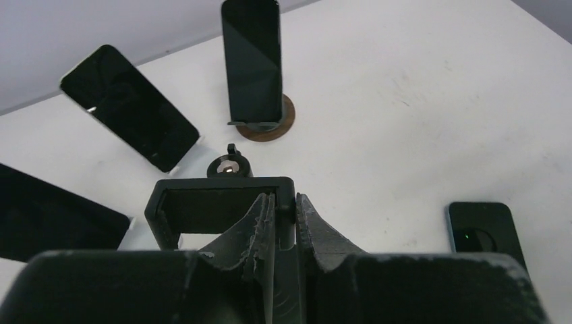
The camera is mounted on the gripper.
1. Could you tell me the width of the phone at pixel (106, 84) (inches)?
About 2.6 in
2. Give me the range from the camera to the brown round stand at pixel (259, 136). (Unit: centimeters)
About 42.5 cm
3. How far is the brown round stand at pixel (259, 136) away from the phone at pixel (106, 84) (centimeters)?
About 19.7 cm
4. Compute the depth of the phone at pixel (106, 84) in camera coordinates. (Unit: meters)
About 0.299 m
